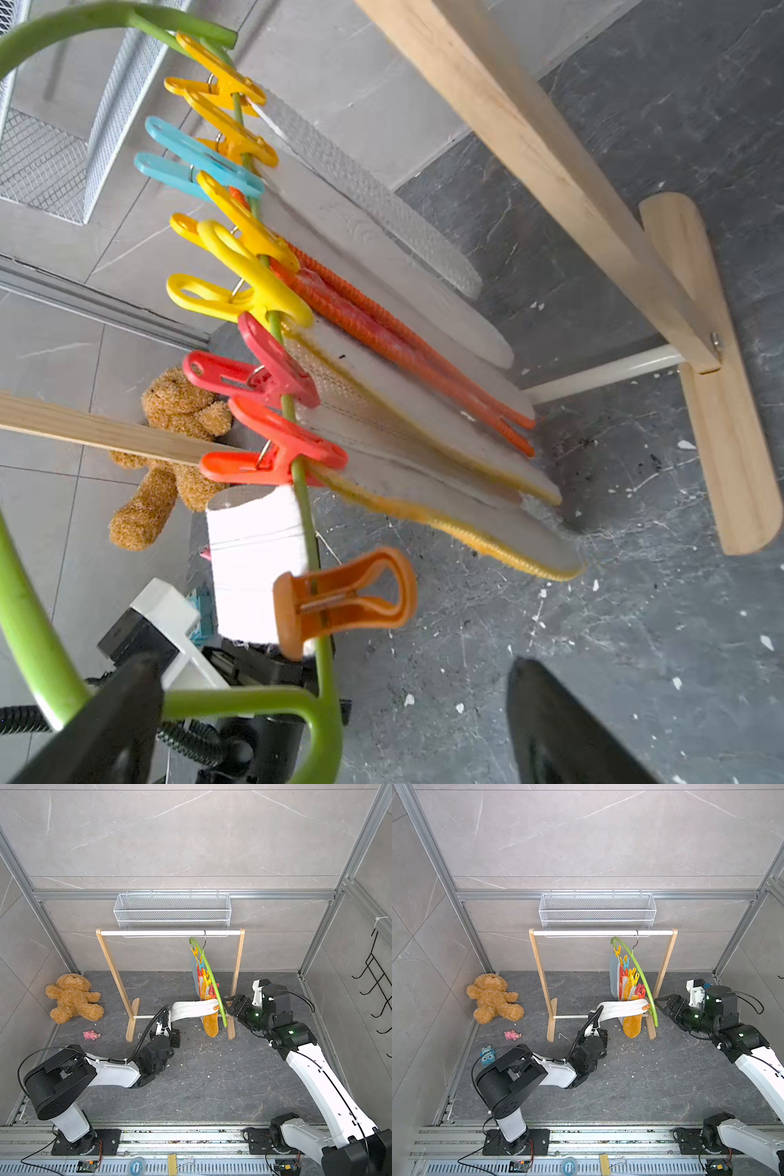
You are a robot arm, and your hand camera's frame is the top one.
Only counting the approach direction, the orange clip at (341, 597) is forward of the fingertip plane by five centimetres.
